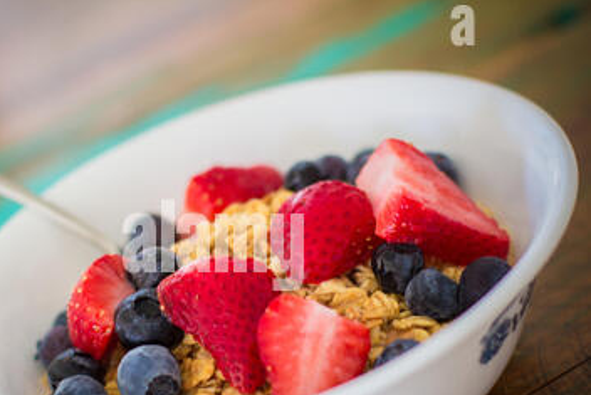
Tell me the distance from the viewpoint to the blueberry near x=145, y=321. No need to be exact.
Approximately 276 mm.
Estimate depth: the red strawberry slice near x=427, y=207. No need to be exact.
Approximately 276 mm.
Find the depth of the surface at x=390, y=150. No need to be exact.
Approximately 289 mm.
